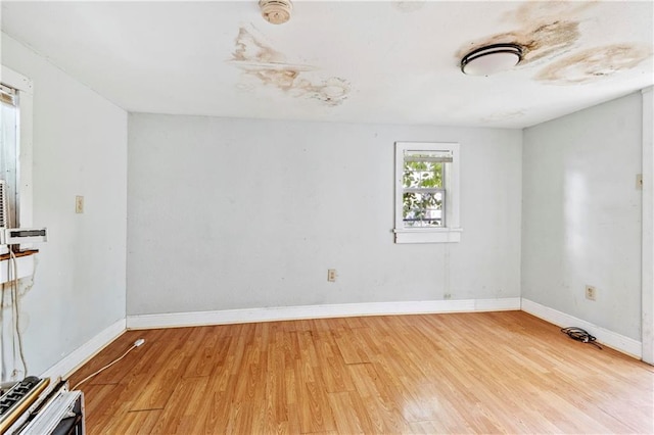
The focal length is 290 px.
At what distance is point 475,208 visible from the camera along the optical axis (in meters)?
3.50

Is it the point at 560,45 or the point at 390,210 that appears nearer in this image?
the point at 560,45

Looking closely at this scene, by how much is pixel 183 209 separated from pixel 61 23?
1789 mm

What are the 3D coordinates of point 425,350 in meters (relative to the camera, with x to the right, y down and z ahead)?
(0.86, 1.17, 2.50)

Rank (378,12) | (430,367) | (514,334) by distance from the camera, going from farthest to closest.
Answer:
(514,334) → (430,367) → (378,12)

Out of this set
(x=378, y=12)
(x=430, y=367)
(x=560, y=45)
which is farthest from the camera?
(x=430, y=367)

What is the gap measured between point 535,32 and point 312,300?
2886 mm

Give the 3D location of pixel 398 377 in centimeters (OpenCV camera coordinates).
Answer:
(52, 117, 209)

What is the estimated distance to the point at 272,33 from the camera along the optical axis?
1.55 meters

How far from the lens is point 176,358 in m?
2.35

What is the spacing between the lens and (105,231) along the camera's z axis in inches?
102

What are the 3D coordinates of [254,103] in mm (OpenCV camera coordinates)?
(-668, -1056, 2648)

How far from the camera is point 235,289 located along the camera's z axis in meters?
3.11

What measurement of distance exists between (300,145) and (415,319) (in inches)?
92.3

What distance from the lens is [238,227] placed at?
123 inches

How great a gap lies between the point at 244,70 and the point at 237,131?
3.87 feet

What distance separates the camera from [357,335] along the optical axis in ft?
9.18

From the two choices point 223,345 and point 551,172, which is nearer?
point 223,345

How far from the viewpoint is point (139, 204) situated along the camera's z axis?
2953mm

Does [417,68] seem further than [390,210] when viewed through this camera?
No

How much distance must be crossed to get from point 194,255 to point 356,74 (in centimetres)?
238

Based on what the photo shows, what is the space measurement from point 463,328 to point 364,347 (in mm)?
1174

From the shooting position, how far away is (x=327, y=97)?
2.50 m
